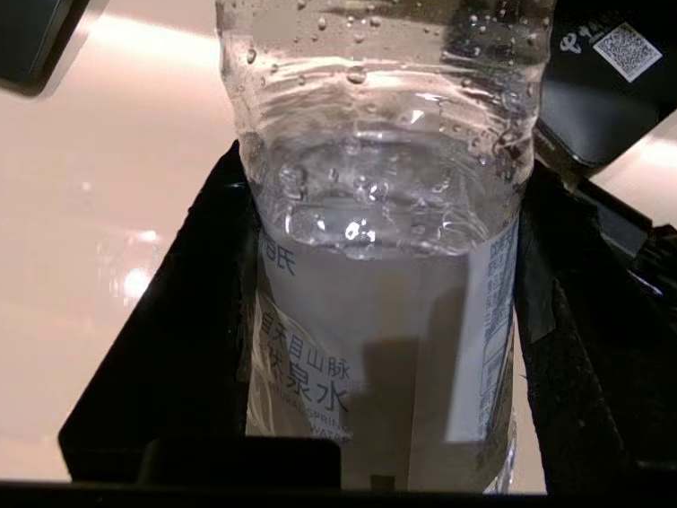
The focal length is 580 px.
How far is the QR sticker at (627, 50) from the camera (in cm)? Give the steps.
True size ≈ 2.3 cm
Edge pixels: (609, 32), (646, 69)
Apparent size = √((646 - 609)² + (69 - 32)²) = 52 px
Distance from the camera = focal length · true size / apparent size = 580 · 2.3 / 52 = 25.7 cm
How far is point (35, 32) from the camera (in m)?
0.273
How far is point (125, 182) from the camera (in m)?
0.274
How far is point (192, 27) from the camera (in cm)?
29.4
